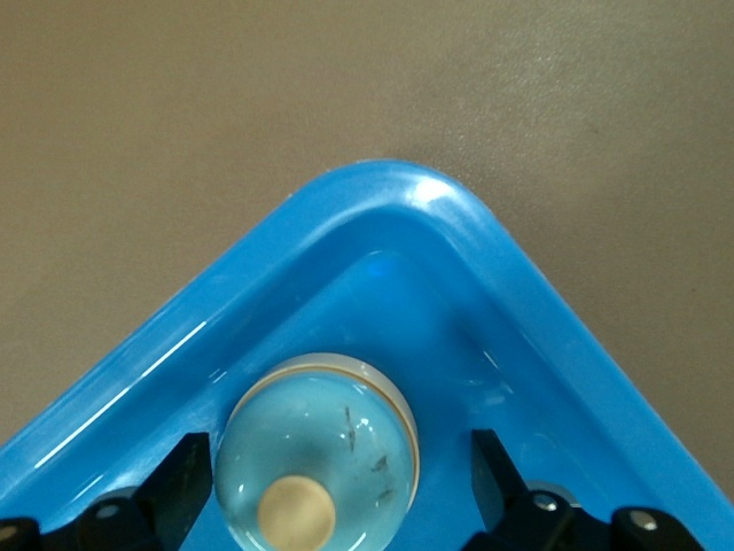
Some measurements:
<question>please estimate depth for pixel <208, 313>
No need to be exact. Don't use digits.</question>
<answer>One hundred twenty-two millimetres.</answer>
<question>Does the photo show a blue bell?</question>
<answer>Yes.</answer>
